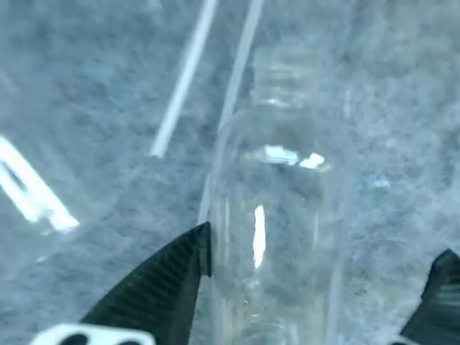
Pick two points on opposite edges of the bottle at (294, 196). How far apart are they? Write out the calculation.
Real span ~ 4.6 cm
Edge pixels: (212, 192), (344, 199)
Span in pixels = sqrt((344 - 212)**2 + (199 - 192)**2) = 132 px
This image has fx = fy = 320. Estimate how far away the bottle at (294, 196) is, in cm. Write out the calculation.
Distance = focal length * real span / span in pixels = 320 * 4.6 / 132 = 11.2 cm
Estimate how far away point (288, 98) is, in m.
0.107
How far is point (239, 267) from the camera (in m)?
0.118
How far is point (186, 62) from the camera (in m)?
0.105
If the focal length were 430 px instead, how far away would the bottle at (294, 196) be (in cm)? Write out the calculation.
Distance = focal length * real span / span in pixels = 430 * 4.6 / 132 = 15.0 cm
